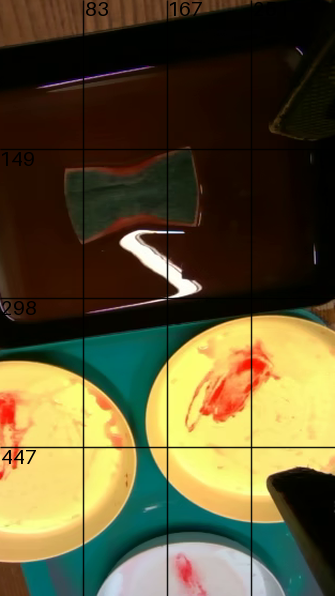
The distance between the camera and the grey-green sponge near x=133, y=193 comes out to 26 cm.
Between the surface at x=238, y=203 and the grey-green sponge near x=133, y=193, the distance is 8 cm.
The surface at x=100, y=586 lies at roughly 31 cm from the camera.
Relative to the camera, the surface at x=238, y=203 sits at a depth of 26 cm.
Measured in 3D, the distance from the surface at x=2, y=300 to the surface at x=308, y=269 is 24 cm.
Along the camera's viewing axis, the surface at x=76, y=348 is 29 cm out.
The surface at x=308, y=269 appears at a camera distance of 27 cm.
